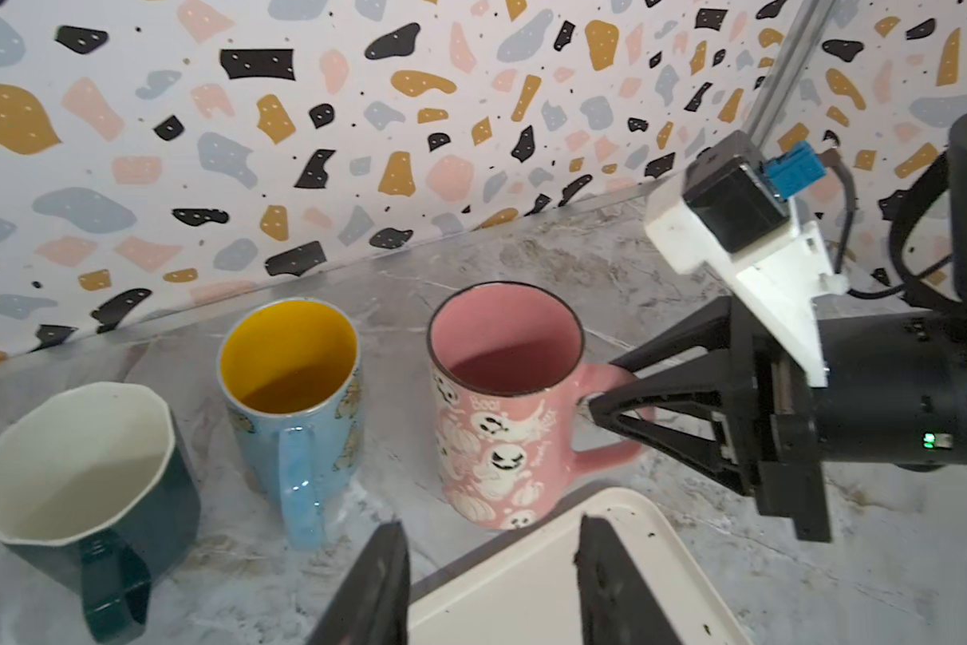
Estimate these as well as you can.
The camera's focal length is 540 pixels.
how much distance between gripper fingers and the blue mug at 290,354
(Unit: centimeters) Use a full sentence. The straight-line distance between the gripper tips and the blue mug at 290,354 is 31.3 centimeters.
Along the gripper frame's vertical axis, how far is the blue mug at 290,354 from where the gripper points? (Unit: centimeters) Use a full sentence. The up/down move of the end effector in its own frame that lines it up with the blue mug at 290,354 is 14.1 centimeters down.
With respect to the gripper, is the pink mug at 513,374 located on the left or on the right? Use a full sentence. To line up with the pink mug at 513,374, the gripper must shift right.
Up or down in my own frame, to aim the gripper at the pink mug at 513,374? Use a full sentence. In the gripper's own frame, the vertical direction toward the pink mug at 513,374 is down.
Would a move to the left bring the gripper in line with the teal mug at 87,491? yes
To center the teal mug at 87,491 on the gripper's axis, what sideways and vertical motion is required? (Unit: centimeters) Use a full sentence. The alignment correction needed for the teal mug at 87,491 in the gripper's frame is 23.7 centimeters to the left and 17.2 centimeters down.
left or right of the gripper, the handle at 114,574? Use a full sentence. To center on the handle at 114,574, the arm must translate left.
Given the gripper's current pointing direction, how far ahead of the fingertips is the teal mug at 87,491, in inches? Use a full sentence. In the gripper's forward direction, the gap from the tips to the teal mug at 87,491 measures 6.4 inches.
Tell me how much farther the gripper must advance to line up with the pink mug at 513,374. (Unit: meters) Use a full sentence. Moving straight along its axis, the tool tip reaches the level of the pink mug at 513,374 after 0.220 meters.
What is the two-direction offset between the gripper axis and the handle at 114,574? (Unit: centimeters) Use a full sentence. Aligning the claw with the handle at 114,574 in the gripper frame takes 17.8 centimeters to the left and 15.4 centimeters down.
